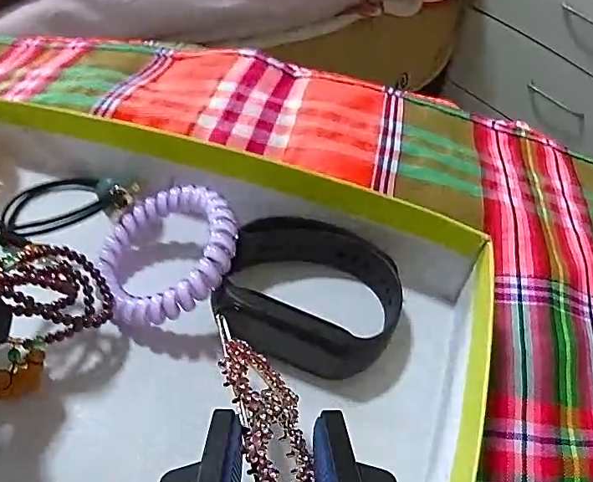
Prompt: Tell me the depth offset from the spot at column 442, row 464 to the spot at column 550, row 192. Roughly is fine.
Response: 5 inches

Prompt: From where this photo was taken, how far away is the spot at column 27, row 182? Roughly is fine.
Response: 8 inches

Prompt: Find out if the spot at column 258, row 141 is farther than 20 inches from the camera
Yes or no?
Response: no

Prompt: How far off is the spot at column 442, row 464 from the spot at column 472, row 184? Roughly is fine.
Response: 6 inches

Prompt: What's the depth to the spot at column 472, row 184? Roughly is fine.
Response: 9 inches

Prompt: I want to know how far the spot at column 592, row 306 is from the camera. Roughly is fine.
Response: 8 inches

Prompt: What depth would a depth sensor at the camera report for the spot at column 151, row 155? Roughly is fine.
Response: 7 inches

